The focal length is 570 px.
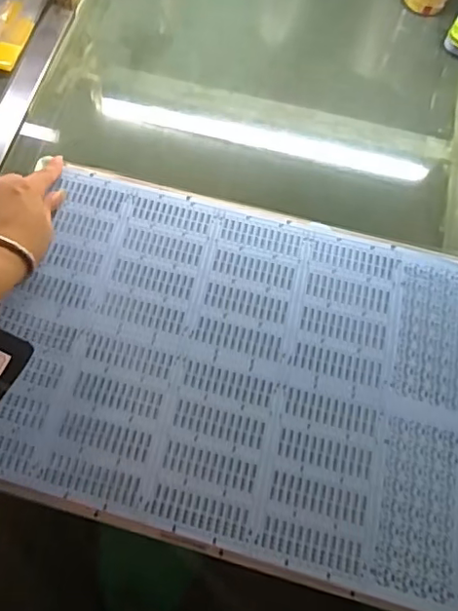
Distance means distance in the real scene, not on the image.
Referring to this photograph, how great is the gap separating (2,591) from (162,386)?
25.1 cm

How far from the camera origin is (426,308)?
53.8cm

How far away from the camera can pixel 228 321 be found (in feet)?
1.69

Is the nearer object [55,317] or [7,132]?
[55,317]

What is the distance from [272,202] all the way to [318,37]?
300mm

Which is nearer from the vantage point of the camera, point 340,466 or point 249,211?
point 340,466

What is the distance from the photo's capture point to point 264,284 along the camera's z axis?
1.742 feet

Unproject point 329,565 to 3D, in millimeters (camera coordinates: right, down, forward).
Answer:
(74, 193, 467)

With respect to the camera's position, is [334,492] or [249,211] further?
[249,211]

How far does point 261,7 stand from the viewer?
0.73m

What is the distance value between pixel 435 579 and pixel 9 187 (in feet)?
1.48

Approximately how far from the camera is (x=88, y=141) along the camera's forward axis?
0.57m

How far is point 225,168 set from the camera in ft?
1.90

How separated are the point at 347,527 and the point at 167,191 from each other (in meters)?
0.33

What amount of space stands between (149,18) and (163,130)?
0.18 m

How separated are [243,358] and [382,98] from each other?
1.095 ft

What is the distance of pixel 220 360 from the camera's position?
504 mm

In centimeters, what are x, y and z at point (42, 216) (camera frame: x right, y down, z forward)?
(-16.1, -7.6, 46.9)

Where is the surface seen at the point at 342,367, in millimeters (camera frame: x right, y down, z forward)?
(96, 51, 515)

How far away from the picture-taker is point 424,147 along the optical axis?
0.60 metres

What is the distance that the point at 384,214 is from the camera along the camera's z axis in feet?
1.90
